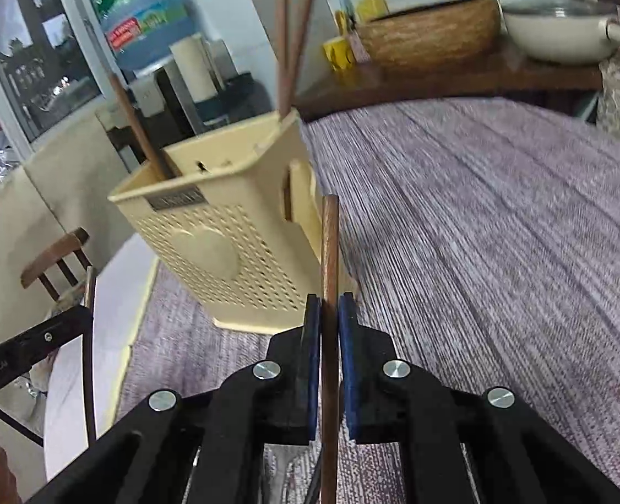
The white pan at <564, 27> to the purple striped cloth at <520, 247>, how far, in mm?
508 mm
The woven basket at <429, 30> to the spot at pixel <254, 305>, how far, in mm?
646 mm
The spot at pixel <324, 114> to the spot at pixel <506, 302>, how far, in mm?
724 mm
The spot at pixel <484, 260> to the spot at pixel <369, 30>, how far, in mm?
648 mm
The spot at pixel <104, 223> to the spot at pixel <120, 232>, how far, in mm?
66 mm
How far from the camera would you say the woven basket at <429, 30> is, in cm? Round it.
56 cm
